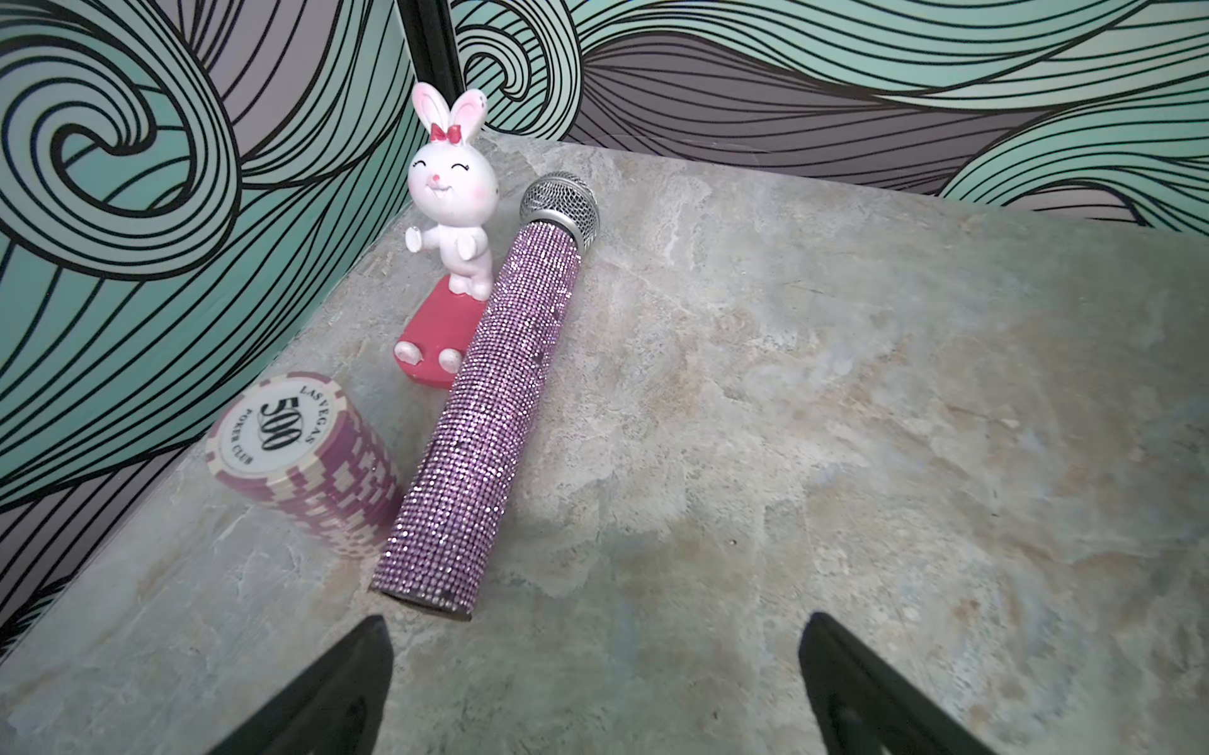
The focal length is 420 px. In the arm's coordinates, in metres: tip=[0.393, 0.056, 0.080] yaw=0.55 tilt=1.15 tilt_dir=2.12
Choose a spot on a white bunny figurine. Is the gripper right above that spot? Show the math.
White bunny figurine: at (451, 195)
Spot straight below the gripper: (595, 672)
Error right in the picture ≈ -0.073 m
Error up in the picture ≈ 0.185 m
Picture right, in the arm's axes = (cos(yaw), sin(yaw)) = (cos(0.55), sin(0.55)) = (0.853, 0.523)
Picture up, in the arm's axes = (-sin(yaw), cos(yaw)) = (-0.523, 0.853)
Move = error right × picture right + error up × picture up = -0.073 × (0.853, 0.523) + 0.185 × (-0.523, 0.853) = (-0.159, 0.120) m
Goal = tip + move = (0.393, 0.056) + (-0.159, 0.120) = (0.234, 0.176) m
Distance to move = √((-0.159)² + 0.120²) = 0.199 m
Lined up (within 0.02 m)? 0.199 ≥ 0.02, so no
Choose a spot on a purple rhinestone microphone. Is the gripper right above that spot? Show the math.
Purple rhinestone microphone: at (498, 405)
Spot straight below the gripper: (595, 672)
Error right in the picture ≈ -0.040 m
Error up in the picture ≈ 0.087 m
Picture right, in the arm's axes = (cos(yaw), sin(yaw)) = (cos(0.55), sin(0.55)) = (0.853, 0.523)
Picture up, in the arm's axes = (-sin(yaw), cos(yaw)) = (-0.523, 0.853)
Move = error right × picture right + error up × picture up = -0.040 × (0.853, 0.523) + 0.087 × (-0.523, 0.853) = (-0.080, 0.053) m
Goal = tip + move = (0.393, 0.056) + (-0.080, 0.053) = (0.313, 0.109) m
Distance to move = √((-0.080)² + 0.053²) = 0.096 m
Lined up (within 0.02 m)? 0.096 ≥ 0.02, so no
